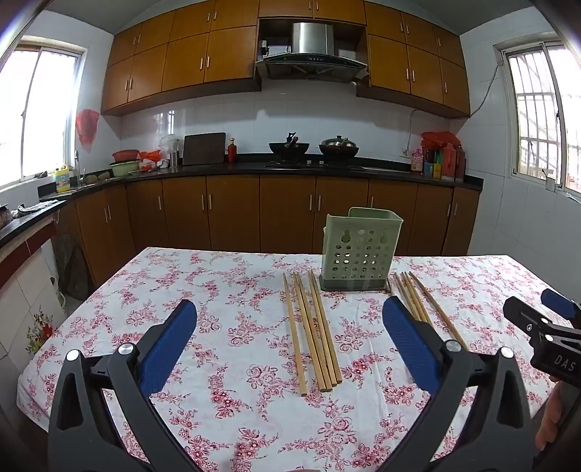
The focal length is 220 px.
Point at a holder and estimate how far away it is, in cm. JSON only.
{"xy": [358, 250], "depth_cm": 36.4}
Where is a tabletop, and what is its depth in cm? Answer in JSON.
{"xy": [218, 291], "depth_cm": 37.6}
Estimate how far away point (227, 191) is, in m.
1.463
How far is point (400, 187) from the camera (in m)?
1.454
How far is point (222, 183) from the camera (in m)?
1.441
